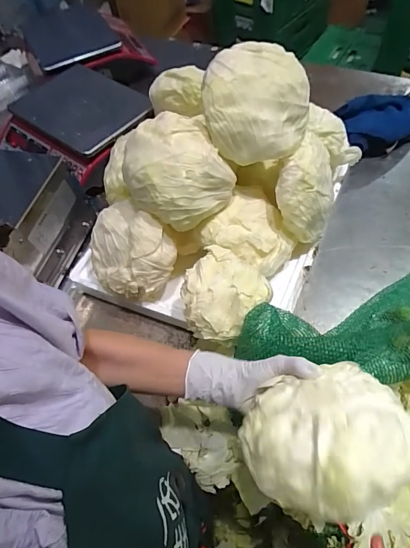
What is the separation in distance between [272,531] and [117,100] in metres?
1.11

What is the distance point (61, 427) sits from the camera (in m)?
0.24

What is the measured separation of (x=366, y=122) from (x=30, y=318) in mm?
817

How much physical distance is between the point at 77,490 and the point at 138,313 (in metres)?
0.45

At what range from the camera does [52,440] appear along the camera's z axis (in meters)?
0.22

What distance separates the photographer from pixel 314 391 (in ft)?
1.08

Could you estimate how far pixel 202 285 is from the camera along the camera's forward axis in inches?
21.76

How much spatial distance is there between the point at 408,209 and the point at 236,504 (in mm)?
884

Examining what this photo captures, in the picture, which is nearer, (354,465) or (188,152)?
(354,465)

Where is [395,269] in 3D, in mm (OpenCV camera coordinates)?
(368, -2, 661)

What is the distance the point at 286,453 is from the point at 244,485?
23.9cm

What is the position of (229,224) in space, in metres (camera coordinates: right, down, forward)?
(0.045, -0.072, 0.598)

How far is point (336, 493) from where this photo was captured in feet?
0.83

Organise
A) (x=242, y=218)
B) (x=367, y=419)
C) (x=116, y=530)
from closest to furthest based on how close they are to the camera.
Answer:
(x=116, y=530), (x=367, y=419), (x=242, y=218)

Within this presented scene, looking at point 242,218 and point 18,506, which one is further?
point 242,218

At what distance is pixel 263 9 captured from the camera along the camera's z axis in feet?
6.18

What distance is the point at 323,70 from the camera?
1.03 metres

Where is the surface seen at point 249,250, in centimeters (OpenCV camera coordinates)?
(7.9, -3.1, 60.3)

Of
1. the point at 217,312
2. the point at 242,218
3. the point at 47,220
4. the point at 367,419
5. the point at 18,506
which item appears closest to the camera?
the point at 18,506

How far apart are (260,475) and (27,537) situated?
0.605 ft

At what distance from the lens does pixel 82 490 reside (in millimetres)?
228

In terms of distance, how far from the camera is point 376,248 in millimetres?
696

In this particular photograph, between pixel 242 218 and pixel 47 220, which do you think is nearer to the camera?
pixel 242 218
